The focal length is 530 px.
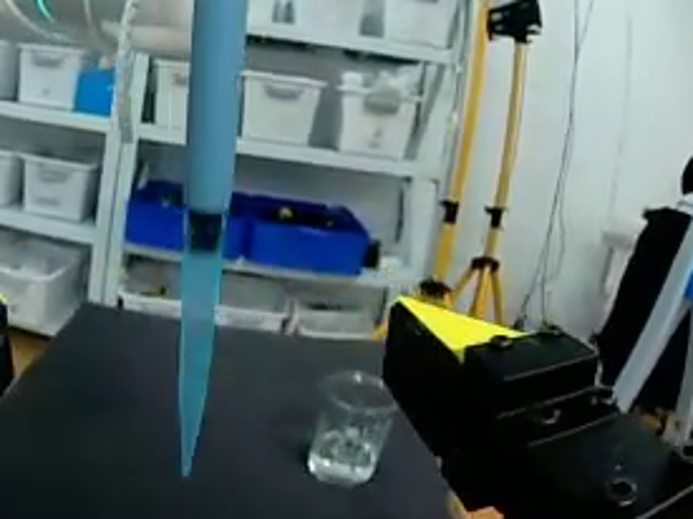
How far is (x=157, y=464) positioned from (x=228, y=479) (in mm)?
58

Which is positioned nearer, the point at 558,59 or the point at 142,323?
the point at 142,323

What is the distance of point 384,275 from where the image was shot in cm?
199.6

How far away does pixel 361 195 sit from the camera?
7.993 feet

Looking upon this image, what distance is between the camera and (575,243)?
2.699m

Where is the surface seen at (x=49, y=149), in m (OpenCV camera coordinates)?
(-1.333, -0.459, 2.095)

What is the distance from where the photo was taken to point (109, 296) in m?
1.839

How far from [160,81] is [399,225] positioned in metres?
1.270

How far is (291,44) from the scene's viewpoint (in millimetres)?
2108

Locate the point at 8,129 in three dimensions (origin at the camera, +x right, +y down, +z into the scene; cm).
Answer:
(-154.1, -54.7, 203.7)

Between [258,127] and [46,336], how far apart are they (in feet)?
4.022

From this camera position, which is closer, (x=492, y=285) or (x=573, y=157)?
(x=492, y=285)

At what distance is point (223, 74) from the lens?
9.8cm

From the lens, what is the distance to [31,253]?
75.47 inches

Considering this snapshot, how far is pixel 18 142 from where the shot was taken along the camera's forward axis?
205.8 centimetres

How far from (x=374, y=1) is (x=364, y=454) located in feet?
5.731

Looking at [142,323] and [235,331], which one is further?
[235,331]

